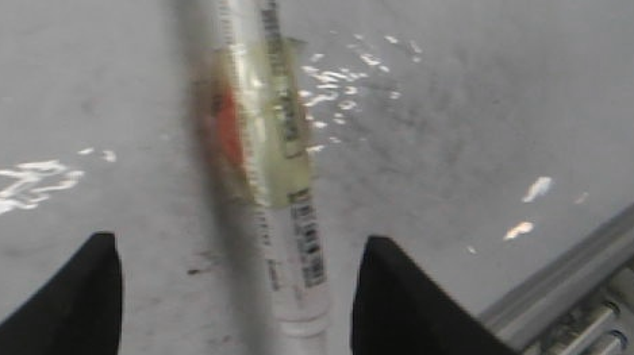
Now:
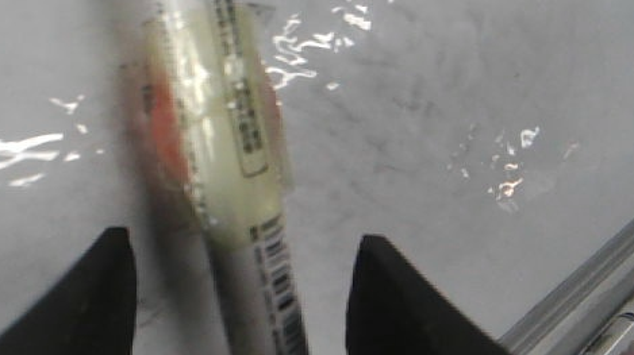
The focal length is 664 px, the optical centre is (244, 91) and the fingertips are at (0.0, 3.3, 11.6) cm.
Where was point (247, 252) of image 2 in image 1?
[286, 211]
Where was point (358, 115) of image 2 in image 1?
[367, 127]
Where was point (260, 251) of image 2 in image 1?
[295, 211]
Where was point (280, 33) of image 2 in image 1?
[308, 63]
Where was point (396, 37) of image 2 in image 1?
[398, 68]
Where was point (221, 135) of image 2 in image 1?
[269, 128]
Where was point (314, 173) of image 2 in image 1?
[332, 169]
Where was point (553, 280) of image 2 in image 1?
[527, 271]
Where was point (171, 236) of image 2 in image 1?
[228, 206]
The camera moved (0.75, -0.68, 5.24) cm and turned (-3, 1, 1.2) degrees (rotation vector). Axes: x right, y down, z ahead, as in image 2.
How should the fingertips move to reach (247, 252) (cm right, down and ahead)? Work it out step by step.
Same point in image 1: (286, 211)
Lens distortion: small
Without the rotation = (286, 211) rotated by (3, -1, -1.2) degrees = (276, 175)
Parallax in y = 175 - 252 = -77 px
Pixels from centre = 175 - 91 = 84 px
Depth = (focal length * move down - pixels from centre * move ahead) / parallax = (664 * (-0.68) - 84 * 5.24) / (-77) = (-451.52 - 440.16) / (-77) = -891.68 / (-77) = 11.6 cm
Right of the camera = (x - centre x) * depth / focal length = (247 - 244) * 11.6 / 664 = 0.1 cm
Down from the camera = (y - centre y) * depth / focal length = (252 - 91) * 11.6 / 664 = 2.8 cm
From the fingertips = (right, down, depth) - fingertips = (0.1, 2.8, 11.6) - (0.0, 3.3, 11.6) = (0.1, -0.5, 0.0) cm
Is that point where the fingertips would close? yes
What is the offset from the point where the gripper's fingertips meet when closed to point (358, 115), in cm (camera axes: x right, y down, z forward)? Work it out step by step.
Same point in image 1: (367, 127)
Lens distortion: small
Without the rotation = (367, 127) rotated by (3, -1, -1.2) degrees = (355, 90)
Parallax in y = 90 - 115 = -25 px
Pixels from centre = 90 - 91 = -1 px
Depth = (focal length * move down - pixels from centre * move ahead) / parallax = (664 * (-0.68) - (-1) * 5.24) / (-25) = (-451.52 - (-5.24)) / (-25) = -446.28 / (-25) = 17.9 cm
Right of the camera = (x - centre x) * depth / focal length = (358 - 244) * 17.9 / 664 = 3.1 cm
Down from the camera = (y - centre y) * depth / focal length = (115 - 91) * 17.9 / 664 = 0.6 cm
From the fingertips = (right, down, depth) - fingertips = (3.1, 0.6, 17.9) - (0.0, 3.3, 11.6) = (3.1, -2.7, 6.3) cm
Is that point where the fingertips would close? no
